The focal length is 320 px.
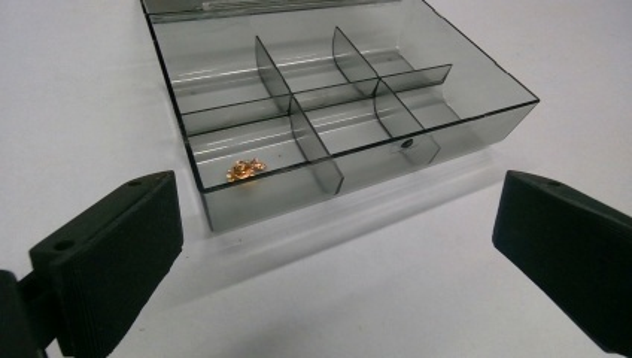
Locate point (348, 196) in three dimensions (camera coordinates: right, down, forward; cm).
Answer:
(1.7, 0.9, 17.5)

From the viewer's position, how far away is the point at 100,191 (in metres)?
0.15

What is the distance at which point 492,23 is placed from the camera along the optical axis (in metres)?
0.32

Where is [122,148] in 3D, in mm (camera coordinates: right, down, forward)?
(-103, -16, 172)

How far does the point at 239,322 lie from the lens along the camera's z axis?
131mm

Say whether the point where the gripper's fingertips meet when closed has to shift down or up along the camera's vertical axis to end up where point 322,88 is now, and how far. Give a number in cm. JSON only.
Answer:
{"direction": "up", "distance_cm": 6.0}

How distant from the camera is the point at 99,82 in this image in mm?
197

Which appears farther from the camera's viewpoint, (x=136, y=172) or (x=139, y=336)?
(x=136, y=172)

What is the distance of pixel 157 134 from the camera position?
0.18 meters

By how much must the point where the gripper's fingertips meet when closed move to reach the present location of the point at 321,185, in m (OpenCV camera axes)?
(-0.007, -0.005, 0.031)

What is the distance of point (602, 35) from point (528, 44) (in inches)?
4.57

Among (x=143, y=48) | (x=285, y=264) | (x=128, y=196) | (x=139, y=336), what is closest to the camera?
(x=128, y=196)

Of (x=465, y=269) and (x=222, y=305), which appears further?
(x=465, y=269)

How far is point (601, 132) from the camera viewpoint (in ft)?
0.80

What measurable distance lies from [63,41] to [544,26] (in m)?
0.43

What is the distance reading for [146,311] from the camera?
0.13 m

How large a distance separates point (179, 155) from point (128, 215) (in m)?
0.12

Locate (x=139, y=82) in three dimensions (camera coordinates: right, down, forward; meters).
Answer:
(-0.111, -0.061, 0.202)

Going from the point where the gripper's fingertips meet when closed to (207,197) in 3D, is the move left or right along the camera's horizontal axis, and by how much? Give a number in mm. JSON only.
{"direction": "left", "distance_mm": 48}

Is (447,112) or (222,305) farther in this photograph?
(447,112)

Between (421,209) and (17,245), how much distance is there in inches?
7.42

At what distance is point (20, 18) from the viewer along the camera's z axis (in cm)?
22.1

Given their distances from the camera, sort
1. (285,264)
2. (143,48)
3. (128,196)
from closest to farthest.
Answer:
(128,196) < (285,264) < (143,48)

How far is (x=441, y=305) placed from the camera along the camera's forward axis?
0.482ft

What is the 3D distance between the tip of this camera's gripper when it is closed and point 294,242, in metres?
0.05

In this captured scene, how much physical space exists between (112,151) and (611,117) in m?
0.36

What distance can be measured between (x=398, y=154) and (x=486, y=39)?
8.86 inches
